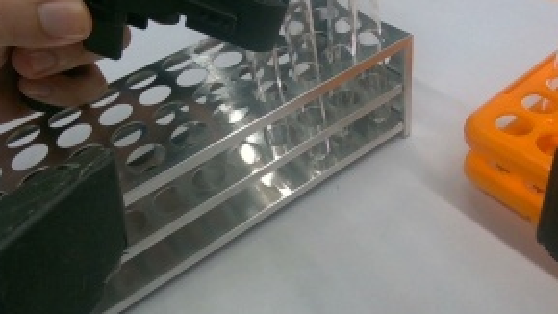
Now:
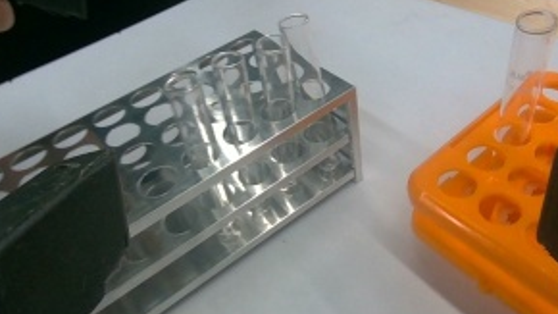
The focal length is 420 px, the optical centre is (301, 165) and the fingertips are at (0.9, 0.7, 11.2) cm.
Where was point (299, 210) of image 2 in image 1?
[349, 159]
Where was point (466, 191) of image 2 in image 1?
[523, 131]
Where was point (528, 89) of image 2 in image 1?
out of view
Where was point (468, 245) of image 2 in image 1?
[523, 181]
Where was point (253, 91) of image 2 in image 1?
[314, 39]
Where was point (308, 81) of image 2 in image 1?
[365, 32]
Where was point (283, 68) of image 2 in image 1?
[343, 21]
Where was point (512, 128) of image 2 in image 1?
out of view
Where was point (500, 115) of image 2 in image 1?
[554, 66]
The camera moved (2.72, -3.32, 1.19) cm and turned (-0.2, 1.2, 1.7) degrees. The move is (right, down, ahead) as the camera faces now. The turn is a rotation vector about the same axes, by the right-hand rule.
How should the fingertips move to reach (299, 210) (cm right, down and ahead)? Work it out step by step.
In image 1: (349, 159)
Lens distortion: small
With the camera's turn undone = (349, 159) rotated by (0.2, -1.2, -1.7) degrees = (340, 156)
Parallax in y = 156 - 210 = -54 px
Pixels from centre = 156 - 165 = -9 px
Depth = (focal length * move down - pixels from centre * move ahead) / parallax = (420 * (-3.32) - (-9) * 1.19) / (-54) = (-1394.4 - (-10.71)) / (-54) = -1383.69 / (-54) = 25.6 cm
Right of the camera = (x - centre x) * depth / focal length = (299 - 301) * 25.6 / 420 = -0.1 cm
Down from the camera = (y - centre y) * depth / focal length = (210 - 165) * 25.6 / 420 = 2.7 cm
From the fingertips = (right, down, depth) - fingertips = (-0.1, 2.7, 25.6) - (0.9, 0.7, 11.2) = (-1.0, 2.0, 14.4) cm
Would the fingertips close on that exact spot? no
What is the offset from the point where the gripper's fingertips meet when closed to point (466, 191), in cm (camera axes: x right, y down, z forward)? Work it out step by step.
In image 1: (523, 131)
Lens distortion: small
With the camera's turn undone = (523, 131) rotated by (0.2, -1.2, -1.7) degrees = (511, 124)
Parallax in y = 124 - 191 = -67 px
Pixels from centre = 124 - 165 = -41 px
Depth = (focal length * move down - pixels from centre * move ahead) / parallax = (420 * (-3.32) - (-41) * 1.19) / (-67) = (-1394.4 - (-48.79)) / (-67) = -1345.61 / (-67) = 20.1 cm
Right of the camera = (x - centre x) * depth / focal length = (466 - 301) * 20.1 / 420 = 7.9 cm
Down from the camera = (y - centre y) * depth / focal length = (191 - 165) * 20.1 / 420 = 1.2 cm
From the fingertips = (right, down, depth) - fingertips = (7.9, 1.2, 20.1) - (0.9, 0.7, 11.2) = (7.0, 0.5, 8.9) cm
Would the fingertips close on that exact spot? no
